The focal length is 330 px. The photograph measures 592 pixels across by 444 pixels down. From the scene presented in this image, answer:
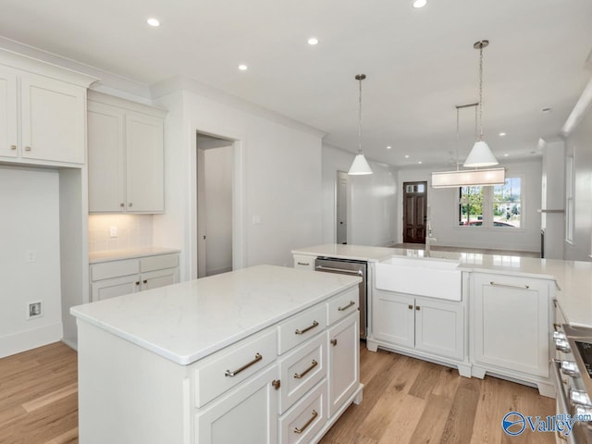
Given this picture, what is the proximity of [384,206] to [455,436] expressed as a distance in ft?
28.3

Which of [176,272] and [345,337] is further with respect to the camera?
[176,272]

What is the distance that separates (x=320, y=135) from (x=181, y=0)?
3783 millimetres

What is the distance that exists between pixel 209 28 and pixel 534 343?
3.39 metres

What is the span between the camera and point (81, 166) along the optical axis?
9.64 feet

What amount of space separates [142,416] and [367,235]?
8278mm

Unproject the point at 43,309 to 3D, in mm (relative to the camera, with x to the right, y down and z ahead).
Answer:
(-2507, 866, 3227)

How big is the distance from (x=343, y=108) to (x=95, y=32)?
2974mm

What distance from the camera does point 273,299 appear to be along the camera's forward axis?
1649 millimetres

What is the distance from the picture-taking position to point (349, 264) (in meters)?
3.12

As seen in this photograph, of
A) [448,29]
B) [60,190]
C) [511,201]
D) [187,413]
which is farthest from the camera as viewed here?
[511,201]

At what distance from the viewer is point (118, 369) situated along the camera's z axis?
1.27 m

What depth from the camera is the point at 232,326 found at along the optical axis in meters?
1.27

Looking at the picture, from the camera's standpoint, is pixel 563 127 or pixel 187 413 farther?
pixel 563 127

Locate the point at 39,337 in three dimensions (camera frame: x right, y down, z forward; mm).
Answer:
(-2515, 1128, 3189)

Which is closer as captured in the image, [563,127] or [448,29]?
[448,29]

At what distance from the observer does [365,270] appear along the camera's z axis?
9.95 ft

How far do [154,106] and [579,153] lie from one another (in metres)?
5.76

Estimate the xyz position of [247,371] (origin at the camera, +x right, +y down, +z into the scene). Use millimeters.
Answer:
(-185, 570, 1243)

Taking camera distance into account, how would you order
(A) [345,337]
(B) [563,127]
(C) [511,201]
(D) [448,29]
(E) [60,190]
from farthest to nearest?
(C) [511,201] → (B) [563,127] → (E) [60,190] → (D) [448,29] → (A) [345,337]

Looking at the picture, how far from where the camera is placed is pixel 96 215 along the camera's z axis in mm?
3385

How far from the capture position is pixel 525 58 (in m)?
3.07

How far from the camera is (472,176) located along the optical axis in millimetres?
4031
